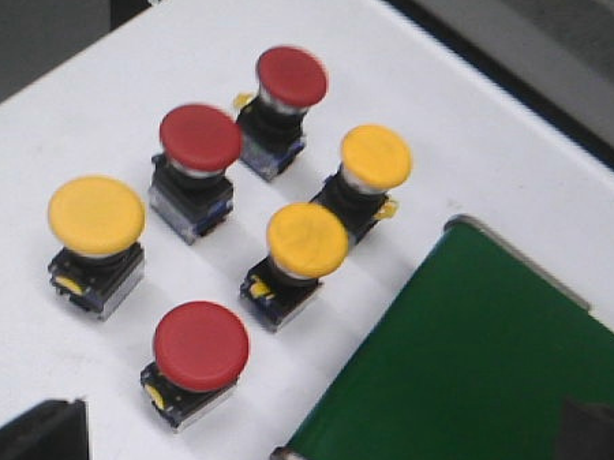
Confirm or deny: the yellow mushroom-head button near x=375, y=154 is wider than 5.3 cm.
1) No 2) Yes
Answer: 1
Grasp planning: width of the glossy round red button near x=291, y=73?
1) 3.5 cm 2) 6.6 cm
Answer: 1
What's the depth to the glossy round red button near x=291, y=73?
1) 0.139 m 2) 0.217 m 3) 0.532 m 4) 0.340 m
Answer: 4
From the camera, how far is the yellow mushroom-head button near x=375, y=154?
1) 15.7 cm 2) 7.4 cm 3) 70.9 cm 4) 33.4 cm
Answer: 4
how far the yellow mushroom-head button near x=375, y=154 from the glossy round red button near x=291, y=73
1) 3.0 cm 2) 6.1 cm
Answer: 2
